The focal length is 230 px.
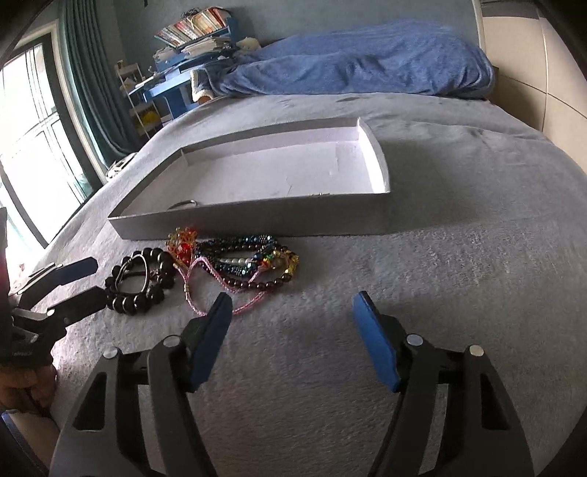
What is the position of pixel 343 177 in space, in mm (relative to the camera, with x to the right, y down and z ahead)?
(54, -64, 220)

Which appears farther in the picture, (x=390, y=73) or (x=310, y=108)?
(x=390, y=73)

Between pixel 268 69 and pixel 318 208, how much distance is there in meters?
1.001

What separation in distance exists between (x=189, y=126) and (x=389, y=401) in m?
0.803

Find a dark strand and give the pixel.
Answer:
(246, 257)

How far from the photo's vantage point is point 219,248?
176mm

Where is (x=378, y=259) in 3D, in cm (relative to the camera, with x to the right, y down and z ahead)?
(5.8, 1.3, 14.3)

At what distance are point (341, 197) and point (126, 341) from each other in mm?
188

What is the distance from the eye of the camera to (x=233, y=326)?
0.126 meters

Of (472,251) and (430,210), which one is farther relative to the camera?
(430,210)

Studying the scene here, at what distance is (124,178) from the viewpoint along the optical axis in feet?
1.329

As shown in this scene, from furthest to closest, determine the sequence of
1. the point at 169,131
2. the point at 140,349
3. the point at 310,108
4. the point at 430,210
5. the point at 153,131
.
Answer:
1. the point at 153,131
2. the point at 169,131
3. the point at 310,108
4. the point at 430,210
5. the point at 140,349

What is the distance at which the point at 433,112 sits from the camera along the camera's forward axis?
0.400 m

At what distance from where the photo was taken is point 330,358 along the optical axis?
103 mm

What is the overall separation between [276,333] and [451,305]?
0.105 metres

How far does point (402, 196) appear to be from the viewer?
0.610 feet

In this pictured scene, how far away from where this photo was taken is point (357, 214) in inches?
5.82

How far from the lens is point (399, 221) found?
0.540ft
